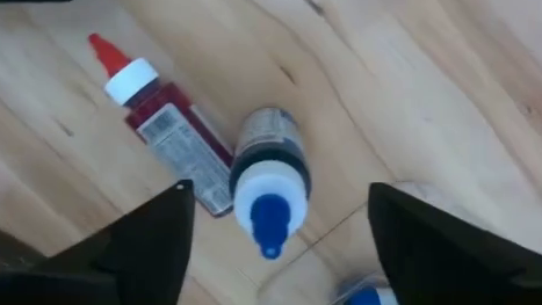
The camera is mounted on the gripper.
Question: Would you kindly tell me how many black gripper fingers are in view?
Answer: There are two black gripper fingers in view.

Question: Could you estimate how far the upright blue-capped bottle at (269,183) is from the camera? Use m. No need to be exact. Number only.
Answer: 0.14

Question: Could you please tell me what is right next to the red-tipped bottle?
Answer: A dark bottle with a white collar and a blue tip is next to it.

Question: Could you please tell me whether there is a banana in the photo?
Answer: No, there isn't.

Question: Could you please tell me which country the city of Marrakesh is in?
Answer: Morocco

